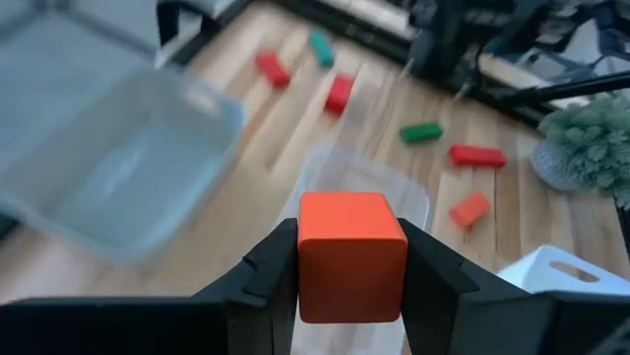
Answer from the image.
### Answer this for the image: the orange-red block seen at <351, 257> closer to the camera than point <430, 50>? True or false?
True.

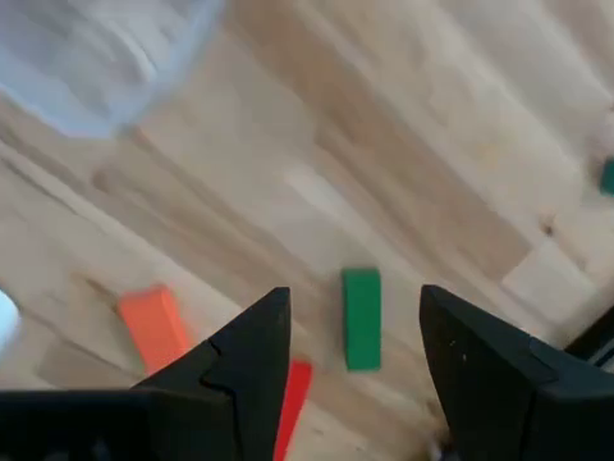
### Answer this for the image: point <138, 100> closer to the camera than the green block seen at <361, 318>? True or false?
True.

